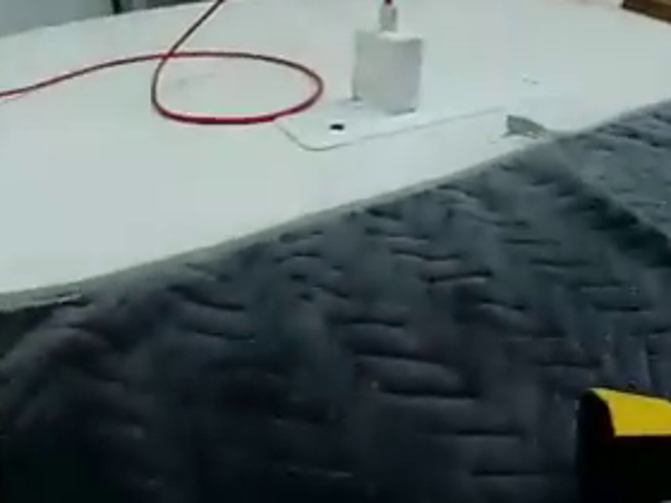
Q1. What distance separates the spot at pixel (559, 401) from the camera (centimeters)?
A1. 15.1

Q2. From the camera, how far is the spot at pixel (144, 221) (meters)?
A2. 0.235

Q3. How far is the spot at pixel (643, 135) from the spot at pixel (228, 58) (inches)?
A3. 15.2

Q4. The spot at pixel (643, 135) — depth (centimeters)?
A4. 33.0

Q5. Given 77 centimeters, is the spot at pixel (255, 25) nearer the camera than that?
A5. yes

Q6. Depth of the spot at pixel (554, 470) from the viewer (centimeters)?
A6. 13.0

